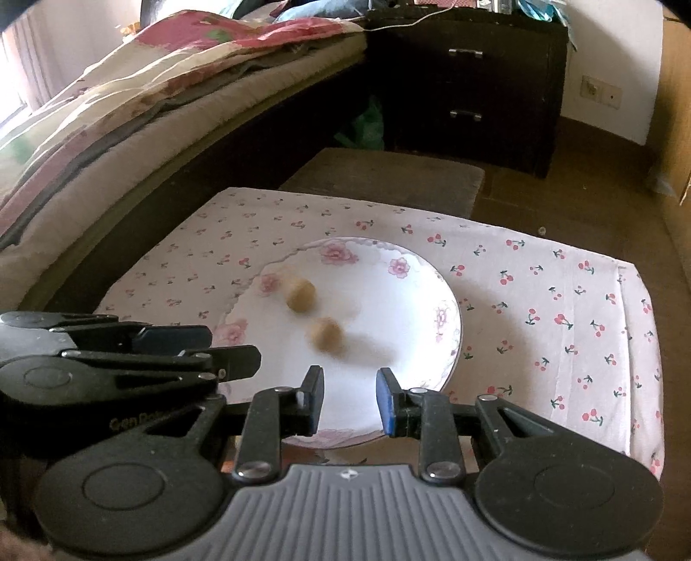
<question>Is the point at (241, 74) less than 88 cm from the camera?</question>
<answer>Yep.</answer>
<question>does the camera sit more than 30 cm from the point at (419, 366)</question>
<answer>Nope.</answer>
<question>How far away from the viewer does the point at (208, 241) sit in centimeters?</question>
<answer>37.7</answer>
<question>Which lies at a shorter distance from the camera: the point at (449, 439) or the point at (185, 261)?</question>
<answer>point at (449, 439)</answer>
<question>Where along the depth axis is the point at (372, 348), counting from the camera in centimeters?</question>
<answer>24.4</answer>
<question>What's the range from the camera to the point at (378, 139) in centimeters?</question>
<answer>93.1</answer>
